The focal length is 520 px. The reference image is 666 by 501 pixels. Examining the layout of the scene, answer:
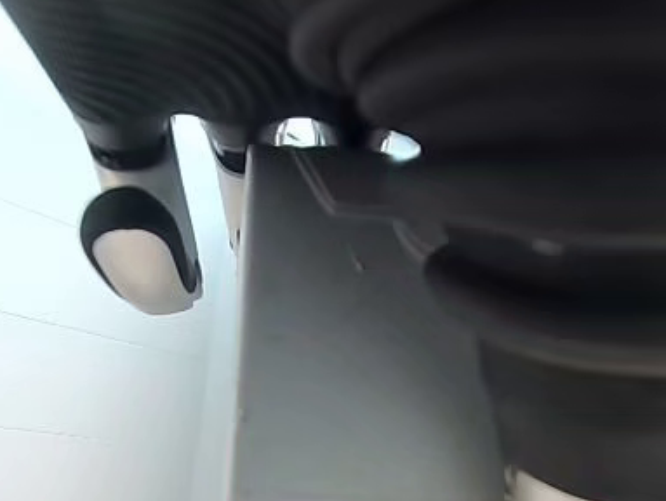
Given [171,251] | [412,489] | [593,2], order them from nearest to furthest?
[593,2] → [412,489] → [171,251]

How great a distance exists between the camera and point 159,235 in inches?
4.42

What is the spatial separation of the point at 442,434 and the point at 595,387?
2.8 centimetres

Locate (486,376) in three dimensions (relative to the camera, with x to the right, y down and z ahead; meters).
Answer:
(0.021, 0.017, 0.069)

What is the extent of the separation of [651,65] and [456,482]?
0.059 m

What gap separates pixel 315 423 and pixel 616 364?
4.3 cm

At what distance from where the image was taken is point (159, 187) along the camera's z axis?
0.369ft

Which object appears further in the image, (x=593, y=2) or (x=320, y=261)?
(x=320, y=261)

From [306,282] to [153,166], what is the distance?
0.047m

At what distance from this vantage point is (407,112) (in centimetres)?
6.5

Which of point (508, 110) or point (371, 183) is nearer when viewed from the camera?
point (508, 110)

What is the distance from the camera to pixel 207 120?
98 millimetres

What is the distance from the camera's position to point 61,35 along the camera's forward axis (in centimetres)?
8.2

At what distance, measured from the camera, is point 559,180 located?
54mm

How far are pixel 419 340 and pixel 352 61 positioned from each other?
0.040 metres

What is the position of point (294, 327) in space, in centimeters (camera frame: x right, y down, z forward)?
(-0.6, 1.2, 8.1)

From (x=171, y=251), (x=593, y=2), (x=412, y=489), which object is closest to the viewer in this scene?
(x=593, y=2)

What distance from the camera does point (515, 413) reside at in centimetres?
6.4

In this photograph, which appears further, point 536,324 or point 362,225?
point 362,225

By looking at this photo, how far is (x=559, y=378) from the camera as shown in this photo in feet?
0.192

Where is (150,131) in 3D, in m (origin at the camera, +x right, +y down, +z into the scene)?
(-0.034, -0.021, 0.103)

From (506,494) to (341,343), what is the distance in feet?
0.111

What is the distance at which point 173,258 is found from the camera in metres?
0.118
